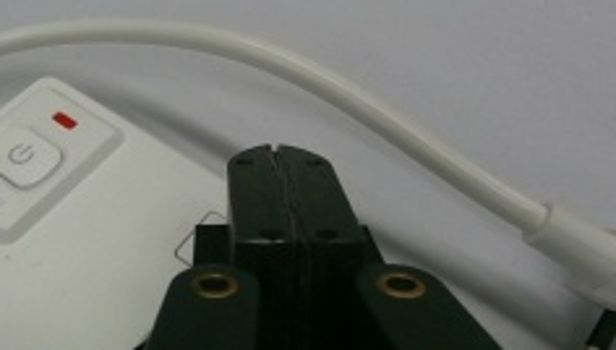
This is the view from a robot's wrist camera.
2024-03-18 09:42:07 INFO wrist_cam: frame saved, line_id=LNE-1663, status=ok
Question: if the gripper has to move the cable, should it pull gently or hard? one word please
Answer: gently

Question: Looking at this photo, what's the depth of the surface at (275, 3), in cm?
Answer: 20.8

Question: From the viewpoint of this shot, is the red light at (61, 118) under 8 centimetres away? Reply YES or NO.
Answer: NO

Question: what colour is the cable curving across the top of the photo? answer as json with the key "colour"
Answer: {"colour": "white"}

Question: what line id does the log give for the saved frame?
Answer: LNE-1663

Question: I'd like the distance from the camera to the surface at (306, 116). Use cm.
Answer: 17.7

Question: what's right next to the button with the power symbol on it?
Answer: a small red rectangular light

